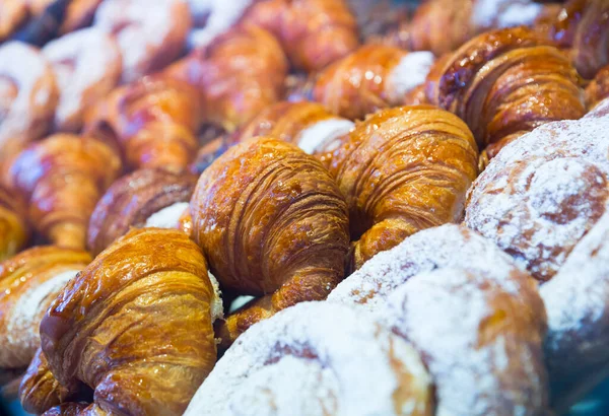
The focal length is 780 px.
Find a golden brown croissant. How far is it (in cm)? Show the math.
Pixel: (270, 227)
Endpoints: (260, 138), (280, 308)
Apparent size = sqrt((280 - 260)^2 + (308 - 138)^2) = 171 px
Real size ≈ 8.5 cm
Distance = focal length * real size / apparent size = 780 * 8.5 / 171 = 38.8 cm
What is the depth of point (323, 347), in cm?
31.2
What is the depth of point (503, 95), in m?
0.427
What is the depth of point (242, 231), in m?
0.386
